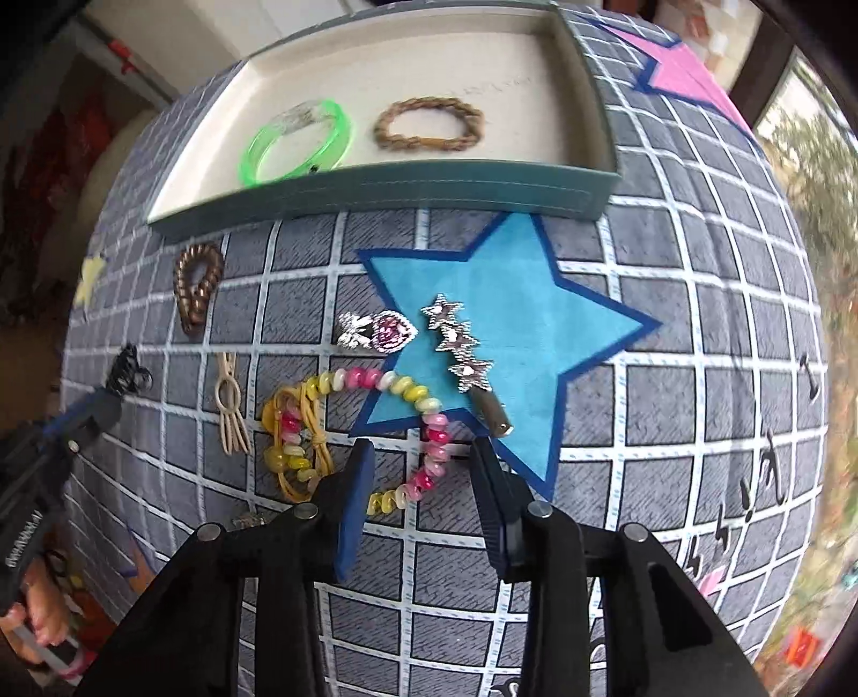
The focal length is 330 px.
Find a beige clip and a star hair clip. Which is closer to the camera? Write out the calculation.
Beige clip: pixel (234, 431), depth ≈ 15.0 cm
Star hair clip: pixel (457, 340), depth ≈ 12.9 cm
Depths: 12.9 < 15.0
Closer to the camera: star hair clip
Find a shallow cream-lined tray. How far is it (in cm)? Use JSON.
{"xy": [531, 95], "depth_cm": 13.8}
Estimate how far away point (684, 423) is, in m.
0.11
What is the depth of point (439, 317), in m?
0.13
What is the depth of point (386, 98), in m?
0.16
